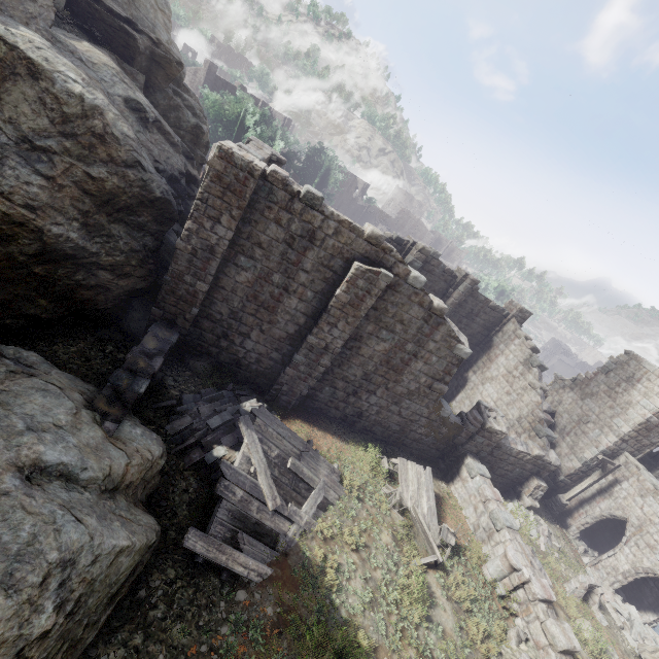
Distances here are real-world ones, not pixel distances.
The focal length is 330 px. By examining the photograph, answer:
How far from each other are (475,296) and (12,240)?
74.6 feet

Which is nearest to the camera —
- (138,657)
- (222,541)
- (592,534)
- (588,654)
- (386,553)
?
(138,657)

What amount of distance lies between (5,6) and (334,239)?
992 centimetres

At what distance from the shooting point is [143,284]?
11117 mm

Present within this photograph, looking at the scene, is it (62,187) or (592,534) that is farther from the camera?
(592,534)

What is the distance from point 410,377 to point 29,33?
15.0m

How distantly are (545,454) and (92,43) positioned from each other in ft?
89.0

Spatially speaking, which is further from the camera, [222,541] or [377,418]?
[377,418]

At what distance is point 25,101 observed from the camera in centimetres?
760

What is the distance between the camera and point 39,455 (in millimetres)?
5746

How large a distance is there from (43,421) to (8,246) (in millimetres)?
4658

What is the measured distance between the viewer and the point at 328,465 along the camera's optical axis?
36.9 feet

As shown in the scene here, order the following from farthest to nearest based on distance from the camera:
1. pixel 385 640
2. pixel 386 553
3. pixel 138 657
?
pixel 386 553
pixel 385 640
pixel 138 657

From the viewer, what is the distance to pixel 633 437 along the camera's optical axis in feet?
60.3

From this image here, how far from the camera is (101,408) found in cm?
766

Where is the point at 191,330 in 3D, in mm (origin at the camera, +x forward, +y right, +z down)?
(11945, -5021, 19)

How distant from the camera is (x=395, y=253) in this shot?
1088cm

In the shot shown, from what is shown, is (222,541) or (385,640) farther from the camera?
(385,640)

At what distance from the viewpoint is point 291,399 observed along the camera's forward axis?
13133 mm

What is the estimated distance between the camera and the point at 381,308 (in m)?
11.9

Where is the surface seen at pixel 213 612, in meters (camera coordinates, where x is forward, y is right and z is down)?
(6.68, -2.35, 5.73)

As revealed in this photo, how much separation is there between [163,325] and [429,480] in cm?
1161

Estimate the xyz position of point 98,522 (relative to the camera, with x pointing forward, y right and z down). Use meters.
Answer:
(5.54, -3.89, 3.25)
